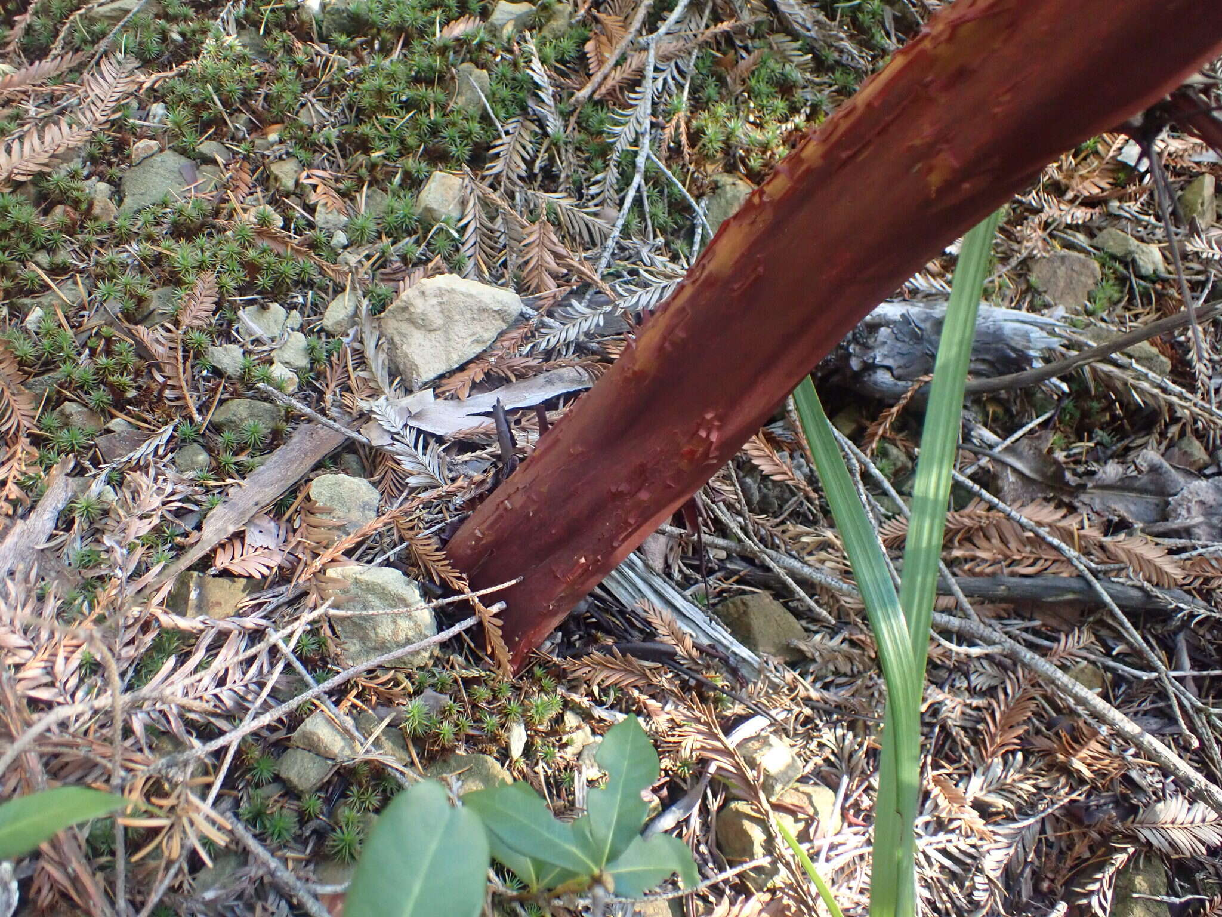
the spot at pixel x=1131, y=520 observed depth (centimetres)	42.7
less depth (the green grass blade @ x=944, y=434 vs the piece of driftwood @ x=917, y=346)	green grass blade
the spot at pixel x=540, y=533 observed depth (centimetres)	32.6
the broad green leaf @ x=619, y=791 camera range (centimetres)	22.9
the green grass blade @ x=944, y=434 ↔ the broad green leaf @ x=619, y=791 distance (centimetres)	15.4
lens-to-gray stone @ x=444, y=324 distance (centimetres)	40.6
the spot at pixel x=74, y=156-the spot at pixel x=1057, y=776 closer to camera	spot at pixel x=1057, y=776
